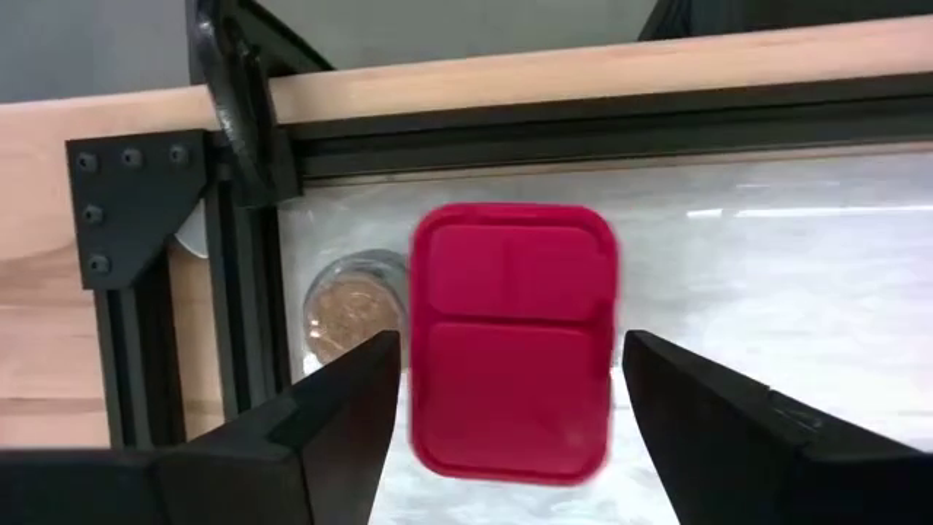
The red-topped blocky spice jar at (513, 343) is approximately 5 cm in width.
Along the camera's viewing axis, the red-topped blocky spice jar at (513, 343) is 11 cm out.
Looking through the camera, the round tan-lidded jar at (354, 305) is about 14 cm away.
